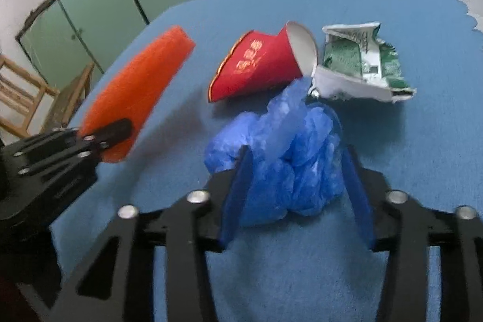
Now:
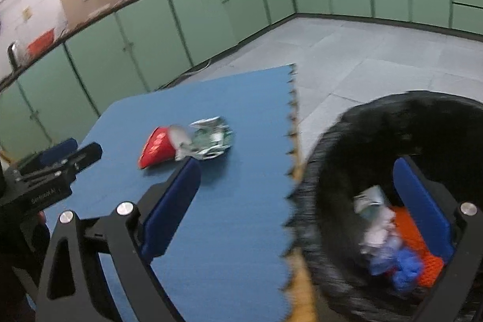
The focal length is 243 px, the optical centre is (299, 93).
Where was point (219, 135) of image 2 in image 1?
[376, 56]
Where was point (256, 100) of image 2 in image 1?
[418, 14]
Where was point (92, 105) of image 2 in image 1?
[146, 20]
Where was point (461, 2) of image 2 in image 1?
out of view
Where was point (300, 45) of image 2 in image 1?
out of view
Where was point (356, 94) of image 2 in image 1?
hidden
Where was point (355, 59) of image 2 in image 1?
hidden
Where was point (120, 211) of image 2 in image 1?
on the gripper
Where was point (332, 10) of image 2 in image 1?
out of view
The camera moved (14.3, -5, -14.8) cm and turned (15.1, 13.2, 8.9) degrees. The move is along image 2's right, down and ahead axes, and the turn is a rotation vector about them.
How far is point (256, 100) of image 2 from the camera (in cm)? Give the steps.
Match in image 1: (418, 14)
Lens distortion: too large to triangulate
Estimated depth ≈ 43.6 cm
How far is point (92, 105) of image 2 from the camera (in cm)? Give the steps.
Match in image 1: (146, 20)
Lens distortion: too large to triangulate
Estimated depth ≈ 119.1 cm
